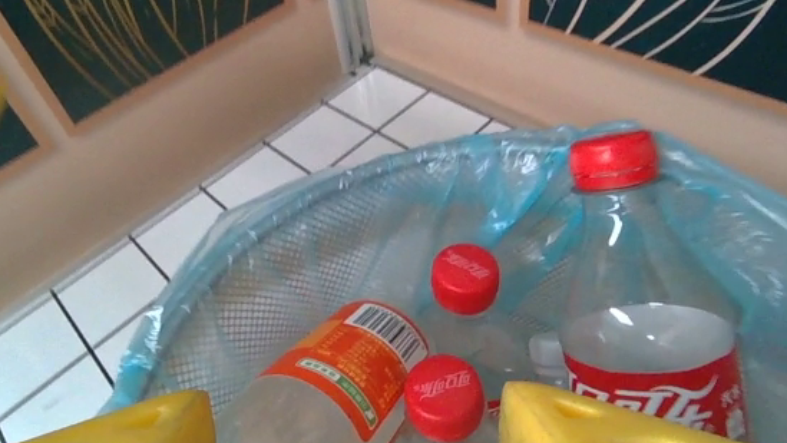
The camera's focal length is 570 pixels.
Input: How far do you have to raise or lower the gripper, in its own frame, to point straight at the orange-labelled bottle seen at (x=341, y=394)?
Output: 3.1 inches down
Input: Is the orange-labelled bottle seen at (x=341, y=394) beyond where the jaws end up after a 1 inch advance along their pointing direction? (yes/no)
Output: yes
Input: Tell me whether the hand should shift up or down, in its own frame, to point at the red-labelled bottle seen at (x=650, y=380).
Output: down
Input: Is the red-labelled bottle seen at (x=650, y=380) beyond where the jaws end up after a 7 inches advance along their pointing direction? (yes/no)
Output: no
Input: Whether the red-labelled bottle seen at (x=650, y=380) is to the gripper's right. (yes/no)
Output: yes
